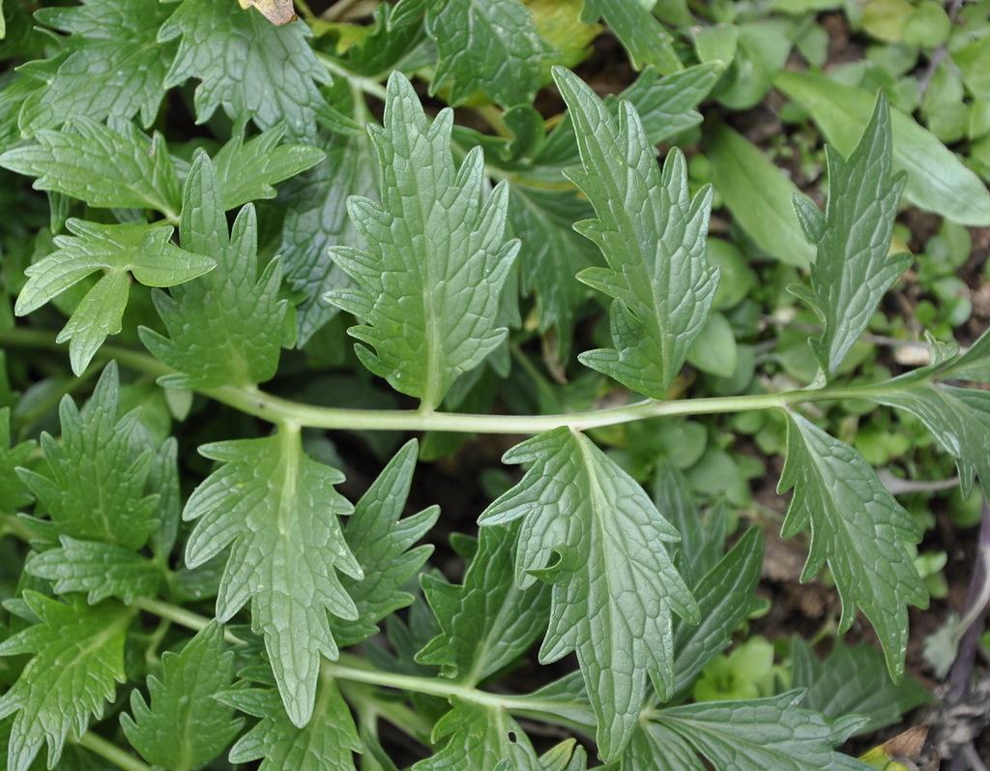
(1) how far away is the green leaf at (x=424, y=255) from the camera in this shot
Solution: 23.8 cm.
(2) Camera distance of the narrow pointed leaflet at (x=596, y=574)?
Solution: 23.4 cm.
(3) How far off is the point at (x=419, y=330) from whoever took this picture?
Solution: 24.4 cm.
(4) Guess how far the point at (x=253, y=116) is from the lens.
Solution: 25.3 cm.
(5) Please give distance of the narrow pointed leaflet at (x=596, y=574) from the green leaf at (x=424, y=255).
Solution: 6.8 cm.
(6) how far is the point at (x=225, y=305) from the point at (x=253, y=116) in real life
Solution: 4.0 cm.
